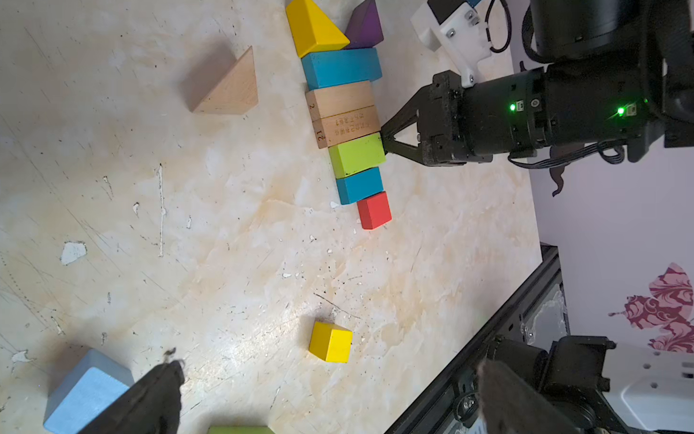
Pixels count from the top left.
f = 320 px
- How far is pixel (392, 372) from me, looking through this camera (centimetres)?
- roughly 35.9 cm
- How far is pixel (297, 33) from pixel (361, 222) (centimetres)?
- roughly 17.7 cm
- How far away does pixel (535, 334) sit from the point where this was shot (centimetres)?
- roughly 59.7 cm
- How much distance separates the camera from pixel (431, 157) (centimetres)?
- roughly 27.1 cm
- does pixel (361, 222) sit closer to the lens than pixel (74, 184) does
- no
